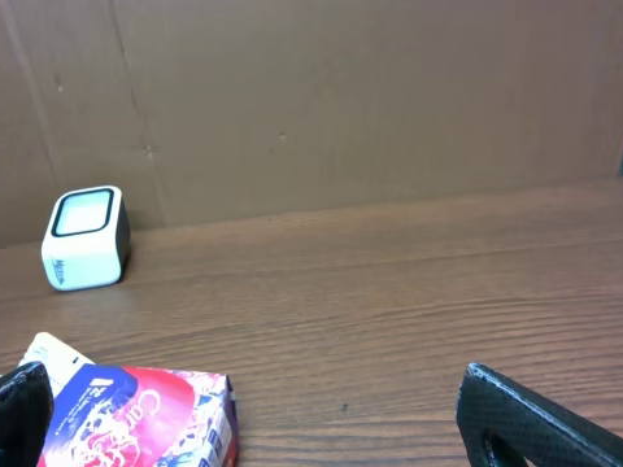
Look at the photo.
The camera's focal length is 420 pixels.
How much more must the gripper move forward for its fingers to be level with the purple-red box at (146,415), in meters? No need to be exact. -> approx. 0.11 meters
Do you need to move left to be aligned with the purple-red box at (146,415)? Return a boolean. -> true
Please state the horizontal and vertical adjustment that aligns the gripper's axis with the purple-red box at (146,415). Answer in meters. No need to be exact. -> 0.06 meters to the left / 0.13 meters down
